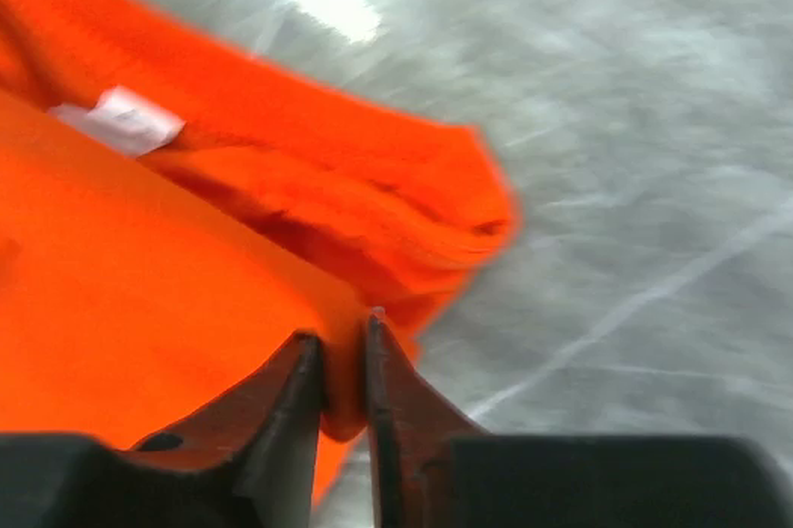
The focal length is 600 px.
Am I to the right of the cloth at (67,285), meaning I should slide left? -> Yep
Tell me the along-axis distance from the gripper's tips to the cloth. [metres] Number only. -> 0.034
